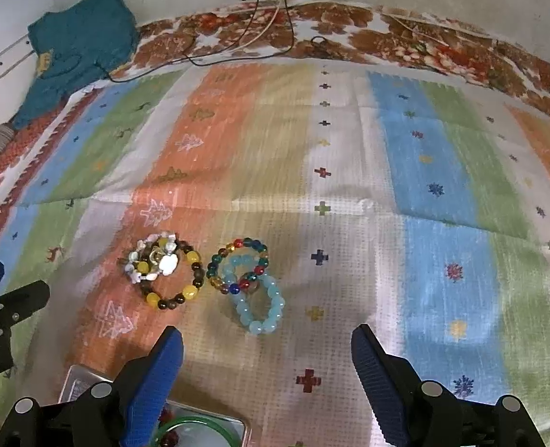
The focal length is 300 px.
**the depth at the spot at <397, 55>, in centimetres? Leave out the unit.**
58.0

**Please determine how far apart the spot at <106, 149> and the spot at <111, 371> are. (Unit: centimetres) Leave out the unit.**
35.5

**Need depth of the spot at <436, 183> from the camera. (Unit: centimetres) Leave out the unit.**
32.7

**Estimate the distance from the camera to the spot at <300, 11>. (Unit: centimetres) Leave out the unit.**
69.2

